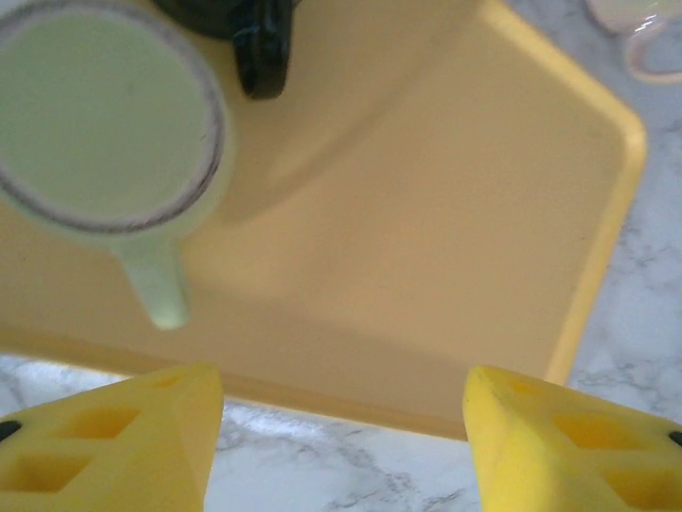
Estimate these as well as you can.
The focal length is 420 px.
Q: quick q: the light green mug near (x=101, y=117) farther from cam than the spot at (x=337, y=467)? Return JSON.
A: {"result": false}
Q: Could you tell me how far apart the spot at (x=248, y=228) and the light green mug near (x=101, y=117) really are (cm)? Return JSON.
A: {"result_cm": 12.3}
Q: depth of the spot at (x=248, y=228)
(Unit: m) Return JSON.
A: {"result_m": 0.222}
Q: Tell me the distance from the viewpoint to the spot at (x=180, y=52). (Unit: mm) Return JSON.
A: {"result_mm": 106}
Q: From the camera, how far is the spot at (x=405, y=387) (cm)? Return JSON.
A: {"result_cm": 27.4}
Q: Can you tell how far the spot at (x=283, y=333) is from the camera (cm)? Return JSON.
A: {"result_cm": 23.7}
